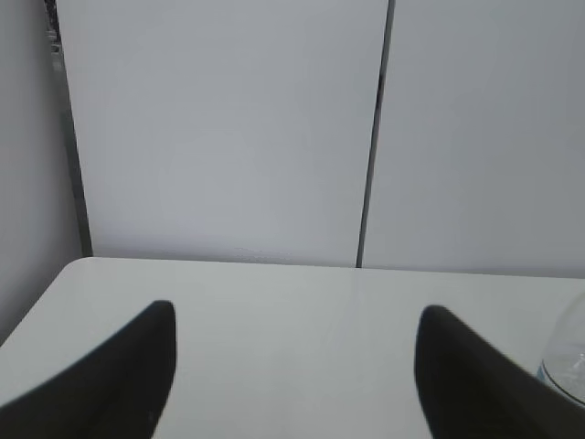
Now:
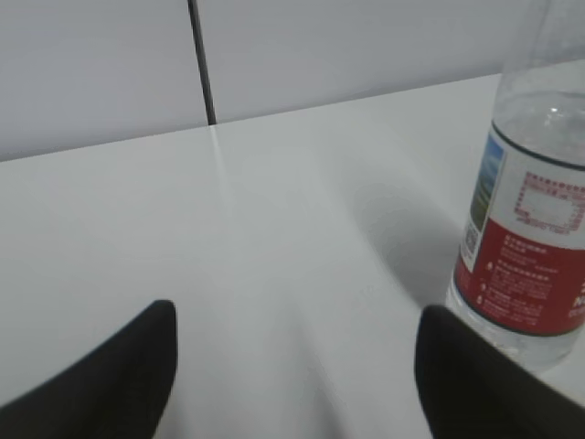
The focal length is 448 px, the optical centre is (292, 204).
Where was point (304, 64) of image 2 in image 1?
[438, 244]
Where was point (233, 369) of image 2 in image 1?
out of view
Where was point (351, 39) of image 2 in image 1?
[477, 233]
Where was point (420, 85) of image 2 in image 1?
[533, 274]
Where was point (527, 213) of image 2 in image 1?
hidden
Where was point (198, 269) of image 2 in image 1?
[344, 385]
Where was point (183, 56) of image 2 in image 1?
[353, 227]
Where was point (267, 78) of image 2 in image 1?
[407, 249]
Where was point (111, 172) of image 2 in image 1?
[293, 297]
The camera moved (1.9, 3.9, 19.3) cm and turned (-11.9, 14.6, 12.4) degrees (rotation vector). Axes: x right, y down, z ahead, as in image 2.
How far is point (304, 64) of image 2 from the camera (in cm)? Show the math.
In image 1: (438, 244)
Lens distortion: small
Without the rotation = (438, 244) rotated by (11.9, -14.6, -12.4) degrees = (315, 132)
Parallax in y = 132 − 64 = 68 px
Pixels from centre = 132 − 204 = -72 px
Depth = (focal length × move down − pixels from centre × move ahead) / parallax = (448 × 3.9 − (-72) × 19.3) / 68 = (1747.2 − (-1389.6)) / 68 = 3136.8 / 68 = 46.1 cm
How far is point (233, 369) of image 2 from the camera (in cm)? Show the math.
In image 1: out of view, so can't triangulate
Depth by eye ≈ 22.3 cm
